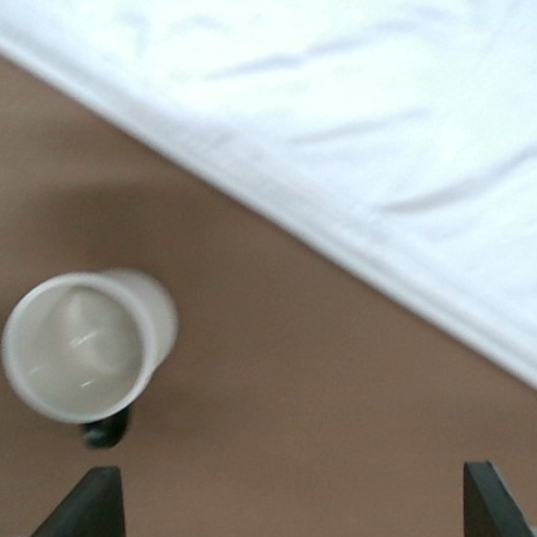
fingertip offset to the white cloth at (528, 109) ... right 162 mm, up 142 mm, forward 295 mm
